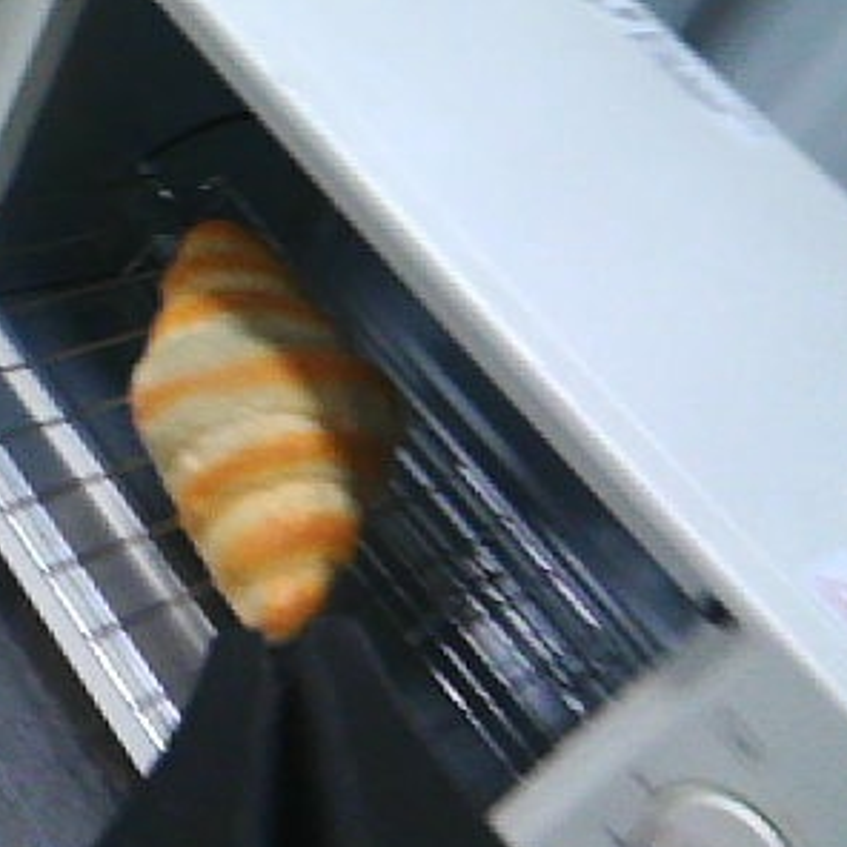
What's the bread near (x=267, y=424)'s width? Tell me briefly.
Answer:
I'd put it at 9.1 centimeters.
